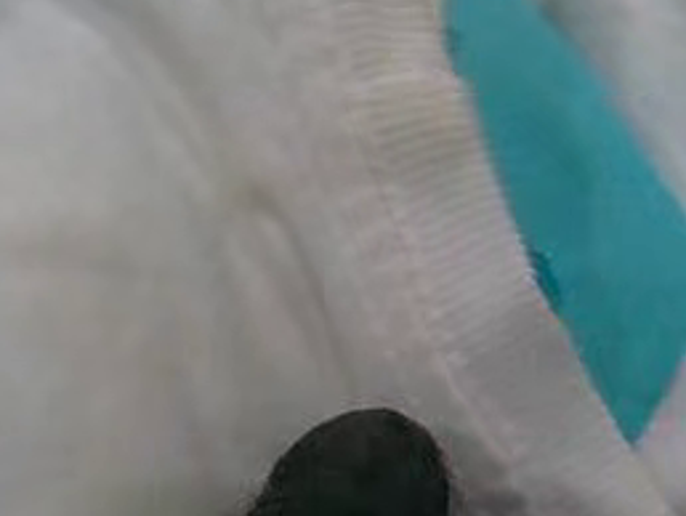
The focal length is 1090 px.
Find the depth of pixel (208, 251).
Answer: Roughly 11.1 centimetres
Tell me the distance from the viewpoint to the ribbed collar at (445, 261).
Answer: Roughly 10.4 centimetres
How far do you reckon the ribbed collar at (445, 261) is from pixel (142, 267)?
Answer: Roughly 3.0 centimetres
